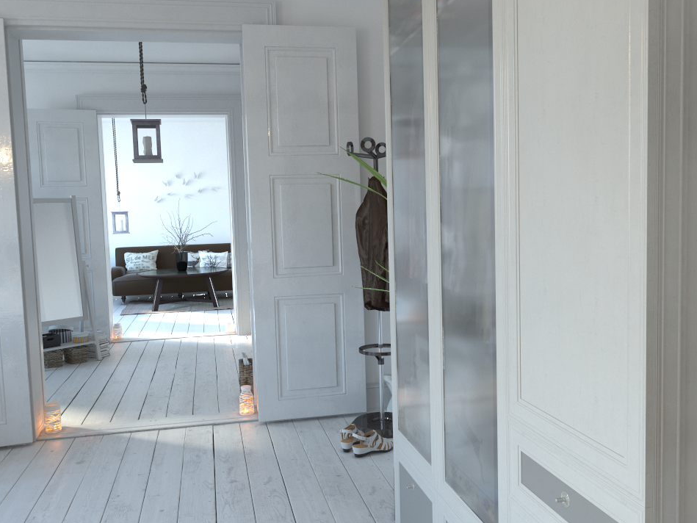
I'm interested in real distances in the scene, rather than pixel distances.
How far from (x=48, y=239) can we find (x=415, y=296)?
3.37 metres

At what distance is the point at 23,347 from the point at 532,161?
321cm

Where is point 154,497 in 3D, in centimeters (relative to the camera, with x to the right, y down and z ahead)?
(-88, 107, 292)

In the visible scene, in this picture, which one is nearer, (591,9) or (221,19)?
(591,9)

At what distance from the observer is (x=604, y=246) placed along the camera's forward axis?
1.11 metres

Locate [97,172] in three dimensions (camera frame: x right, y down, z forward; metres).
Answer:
(-2.50, -0.88, 6.44)

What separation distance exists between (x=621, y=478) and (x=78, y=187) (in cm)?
624

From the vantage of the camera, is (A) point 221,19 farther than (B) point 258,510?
Yes

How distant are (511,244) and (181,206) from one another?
9.67 metres

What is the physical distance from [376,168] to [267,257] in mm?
823

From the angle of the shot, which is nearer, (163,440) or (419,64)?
(163,440)

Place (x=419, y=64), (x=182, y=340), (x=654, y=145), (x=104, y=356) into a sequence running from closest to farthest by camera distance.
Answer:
(x=654, y=145) < (x=419, y=64) < (x=104, y=356) < (x=182, y=340)

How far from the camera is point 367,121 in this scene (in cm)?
400

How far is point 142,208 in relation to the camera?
10.4 m

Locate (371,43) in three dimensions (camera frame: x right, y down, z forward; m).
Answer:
(0.14, -1.32, 3.97)

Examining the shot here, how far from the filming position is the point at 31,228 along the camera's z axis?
3.87 meters

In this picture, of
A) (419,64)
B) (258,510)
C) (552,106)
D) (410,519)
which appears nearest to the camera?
(552,106)

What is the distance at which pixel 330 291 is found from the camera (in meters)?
3.93

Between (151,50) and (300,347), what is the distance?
358 centimetres

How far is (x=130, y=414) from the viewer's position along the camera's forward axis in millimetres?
4179

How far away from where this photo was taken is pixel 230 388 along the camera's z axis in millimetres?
4759

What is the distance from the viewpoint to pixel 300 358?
3919 millimetres

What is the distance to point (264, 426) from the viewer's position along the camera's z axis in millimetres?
3872
